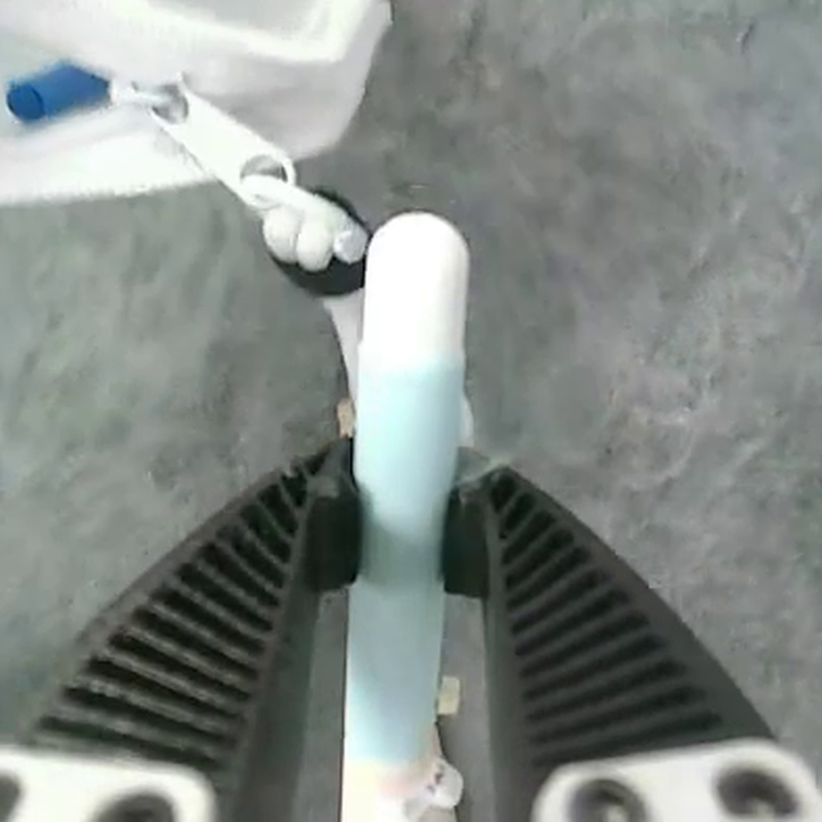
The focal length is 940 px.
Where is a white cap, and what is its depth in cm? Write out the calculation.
Location: (418, 249)
Endpoints: (411, 364), (421, 214)
Apparent size = √((421 - 411)² + (364 - 214)²) = 150 px
Physical size ≈ 2.0 cm
Distance = focal length · physical size / apparent size = 940 · 2.0 / 150 = 12.5 cm
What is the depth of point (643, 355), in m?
0.304
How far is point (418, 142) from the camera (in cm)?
33.1
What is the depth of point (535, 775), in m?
0.083
